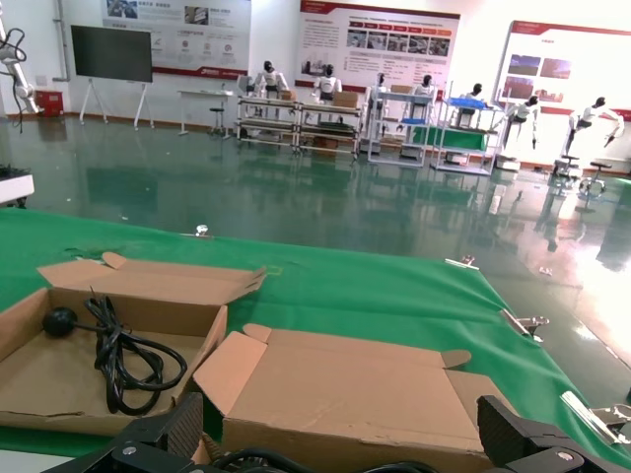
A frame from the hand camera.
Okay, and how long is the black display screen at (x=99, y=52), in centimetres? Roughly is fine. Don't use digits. One hundred thirty centimetres.
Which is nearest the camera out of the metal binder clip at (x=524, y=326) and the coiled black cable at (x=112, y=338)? The coiled black cable.
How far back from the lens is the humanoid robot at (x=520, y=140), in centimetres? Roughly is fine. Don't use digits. Six hundred fifty centimetres.
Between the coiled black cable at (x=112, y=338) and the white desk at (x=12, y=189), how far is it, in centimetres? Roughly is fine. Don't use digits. Two hundred ninety-four centimetres.
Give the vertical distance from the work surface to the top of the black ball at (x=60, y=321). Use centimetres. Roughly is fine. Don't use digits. Three centimetres.
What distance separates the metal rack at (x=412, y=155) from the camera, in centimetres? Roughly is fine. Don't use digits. Six hundred sixty-five centimetres.
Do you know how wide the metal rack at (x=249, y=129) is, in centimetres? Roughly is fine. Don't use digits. One hundred seven centimetres.
